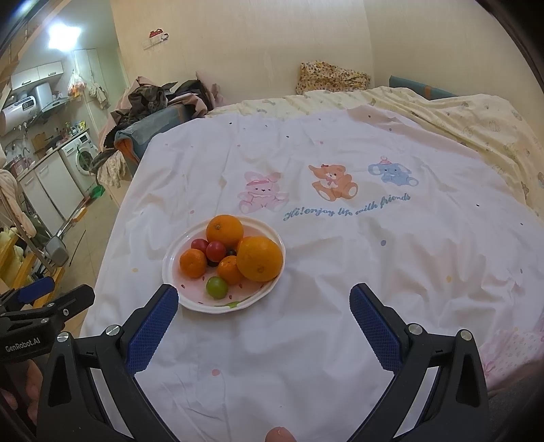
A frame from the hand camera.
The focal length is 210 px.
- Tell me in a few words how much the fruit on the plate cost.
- Can't tell from the photo.
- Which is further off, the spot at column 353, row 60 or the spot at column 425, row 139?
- It would be the spot at column 353, row 60.
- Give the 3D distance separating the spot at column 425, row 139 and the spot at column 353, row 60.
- About 129.6 cm.
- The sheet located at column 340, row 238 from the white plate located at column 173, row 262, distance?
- approx 27.4 cm
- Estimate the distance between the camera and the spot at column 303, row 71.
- Estimated at 125.9 cm.
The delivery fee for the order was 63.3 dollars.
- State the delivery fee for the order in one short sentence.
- The delivery fee was 63.3 dollars.
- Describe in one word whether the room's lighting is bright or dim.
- Bright
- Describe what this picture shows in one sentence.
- A white plate of assorted fruit sits on a pale sheet printed with teddy bears, with black gripper fingers in the foreground and a kitchen area with a washing machine in the background.
